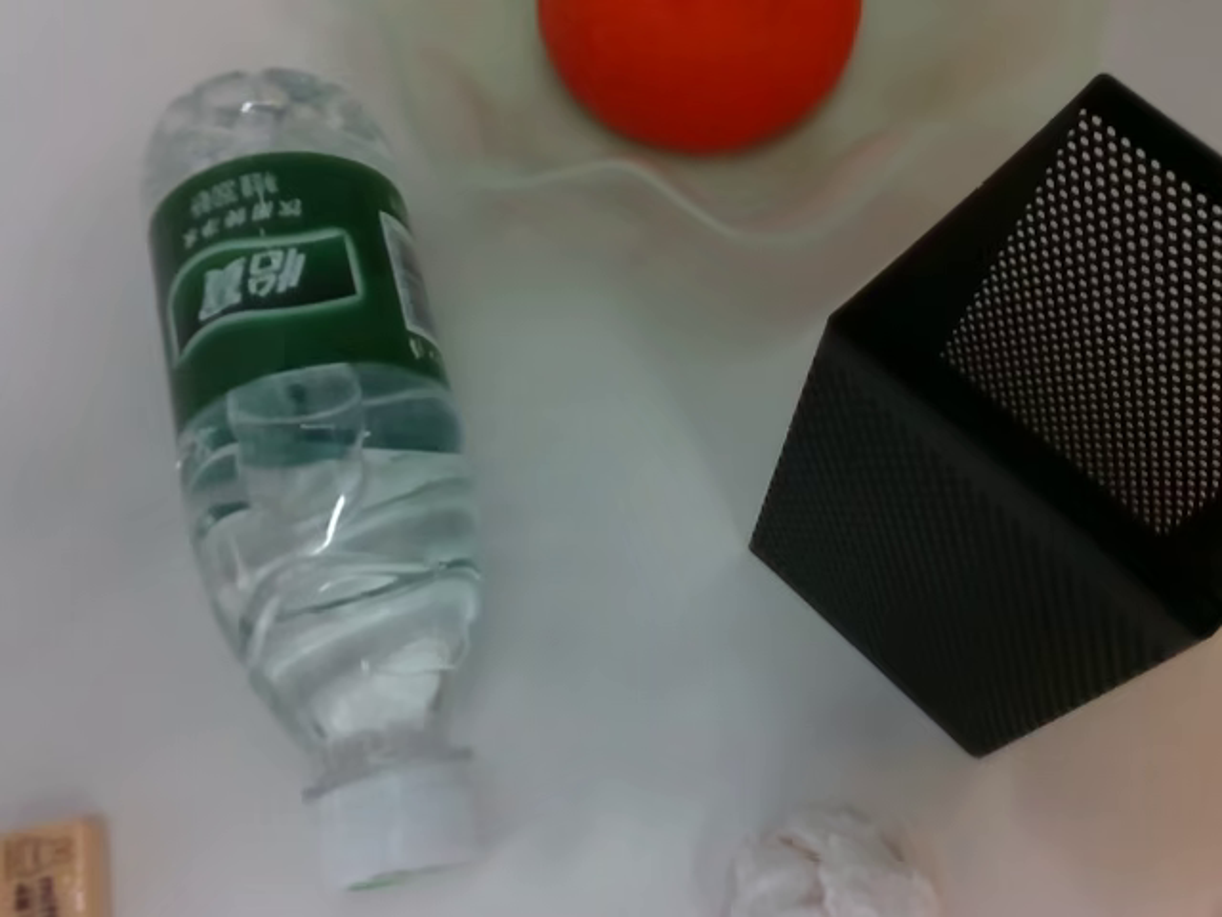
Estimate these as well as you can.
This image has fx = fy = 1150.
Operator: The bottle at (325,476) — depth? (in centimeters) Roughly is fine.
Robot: Approximately 23 centimeters
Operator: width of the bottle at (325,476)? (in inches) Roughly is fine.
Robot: Approximately 2 inches
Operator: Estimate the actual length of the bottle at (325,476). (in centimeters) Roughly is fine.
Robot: Approximately 18 centimeters
